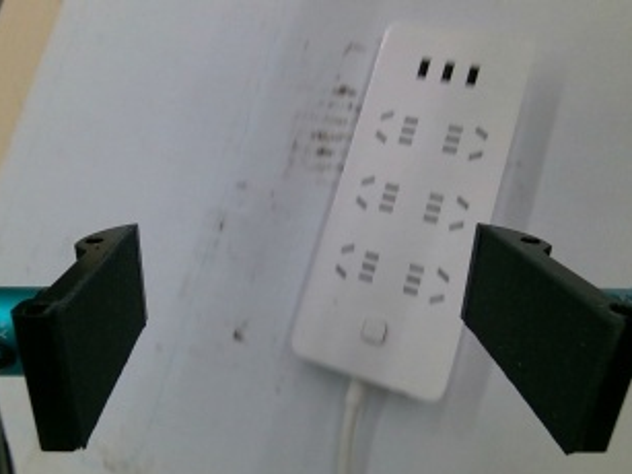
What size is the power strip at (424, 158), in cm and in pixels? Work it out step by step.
Real size ≈ 21.0 cm
Edge pixels: (364, 379), (458, 33)
Apparent size = √((458 − 364)² + (379 − 33)²) = 359 px
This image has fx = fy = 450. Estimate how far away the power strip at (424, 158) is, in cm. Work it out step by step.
Depth = focal length × real size ÷ apparent size = 450 × 21.0 ÷ 359 = 26.3 cm
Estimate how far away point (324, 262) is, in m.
0.26
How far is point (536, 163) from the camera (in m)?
0.27
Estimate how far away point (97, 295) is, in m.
0.09
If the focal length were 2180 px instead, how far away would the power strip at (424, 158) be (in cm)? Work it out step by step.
Depth = focal length × real size ÷ apparent size = 2180 × 21.0 ÷ 359 = 127.5 cm
